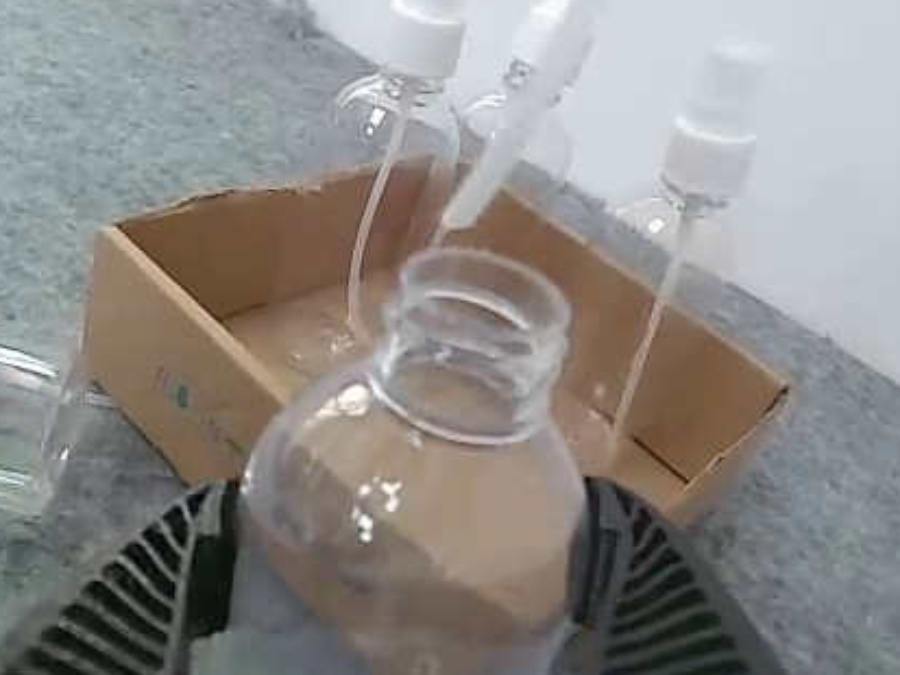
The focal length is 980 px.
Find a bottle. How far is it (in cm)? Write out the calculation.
Location: (412, 497)
Endpoints: (239, 509), (570, 600)
Size in pixels = √((570 - 239)² + (600 - 509)²) = 343 px
Physical size ≈ 4.2 cm
Distance from the camera = focal length × physical size / size in pixels = 980 × 4.2 / 343 = 12.0 cm
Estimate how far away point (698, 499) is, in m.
0.293
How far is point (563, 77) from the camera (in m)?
0.303
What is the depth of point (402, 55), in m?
0.272
